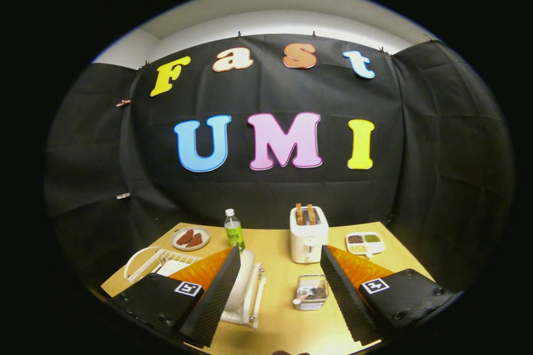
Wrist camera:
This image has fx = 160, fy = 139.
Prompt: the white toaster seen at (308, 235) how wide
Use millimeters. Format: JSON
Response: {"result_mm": 116}

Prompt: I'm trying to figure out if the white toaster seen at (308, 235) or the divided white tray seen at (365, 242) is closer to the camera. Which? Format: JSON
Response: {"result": "white toaster"}

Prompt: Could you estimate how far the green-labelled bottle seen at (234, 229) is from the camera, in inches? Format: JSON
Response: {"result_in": 20.4}

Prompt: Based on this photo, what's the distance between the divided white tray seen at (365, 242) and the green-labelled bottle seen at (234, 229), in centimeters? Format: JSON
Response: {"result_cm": 50.4}

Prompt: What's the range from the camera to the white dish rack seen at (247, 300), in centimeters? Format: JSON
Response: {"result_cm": 27.9}

